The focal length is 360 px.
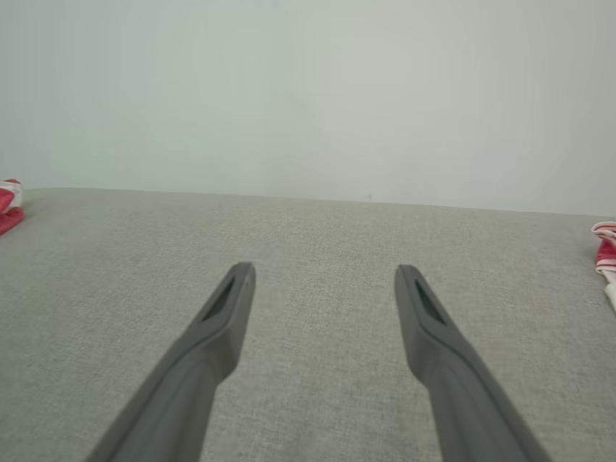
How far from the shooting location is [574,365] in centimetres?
20.4

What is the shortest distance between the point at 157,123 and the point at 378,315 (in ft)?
2.242

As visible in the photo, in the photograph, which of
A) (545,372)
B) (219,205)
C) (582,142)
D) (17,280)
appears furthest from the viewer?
(582,142)

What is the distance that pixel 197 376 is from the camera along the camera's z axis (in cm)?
7.5

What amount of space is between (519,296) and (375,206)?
7.23 inches

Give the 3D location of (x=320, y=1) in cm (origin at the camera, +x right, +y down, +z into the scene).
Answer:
(2.0, -36.7, 55.5)

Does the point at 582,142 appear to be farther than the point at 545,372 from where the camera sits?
Yes

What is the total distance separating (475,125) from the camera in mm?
579

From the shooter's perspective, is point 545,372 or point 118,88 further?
point 118,88

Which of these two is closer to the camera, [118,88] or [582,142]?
[582,142]

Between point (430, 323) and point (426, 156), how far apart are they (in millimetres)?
599

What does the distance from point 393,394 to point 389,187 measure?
1.735 ft

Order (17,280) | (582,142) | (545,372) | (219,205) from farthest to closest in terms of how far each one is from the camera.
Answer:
(582,142)
(219,205)
(17,280)
(545,372)

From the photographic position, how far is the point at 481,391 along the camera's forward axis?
67mm

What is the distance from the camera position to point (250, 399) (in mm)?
202

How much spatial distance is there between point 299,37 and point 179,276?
1.545 ft

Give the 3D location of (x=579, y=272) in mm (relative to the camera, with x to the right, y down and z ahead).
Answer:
(226, 35, 282)

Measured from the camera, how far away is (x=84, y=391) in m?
0.220

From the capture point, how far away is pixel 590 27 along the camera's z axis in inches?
18.38

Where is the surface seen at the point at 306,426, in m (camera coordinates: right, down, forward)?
(0.000, 0.101, 0.186)

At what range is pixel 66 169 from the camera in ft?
2.907

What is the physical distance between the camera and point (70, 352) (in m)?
0.249

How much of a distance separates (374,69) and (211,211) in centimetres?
37.1
